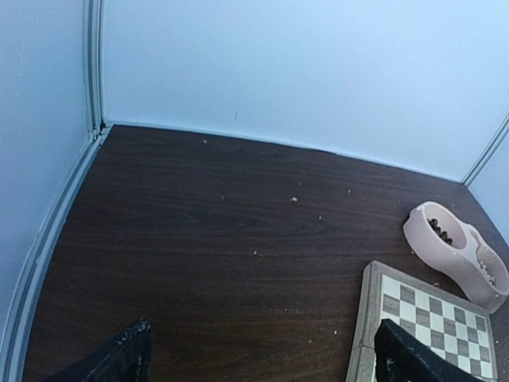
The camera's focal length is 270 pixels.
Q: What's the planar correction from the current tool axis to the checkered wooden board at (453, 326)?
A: 11.7 in right; 8.8 in down.
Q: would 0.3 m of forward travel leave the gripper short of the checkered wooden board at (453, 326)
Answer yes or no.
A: No.
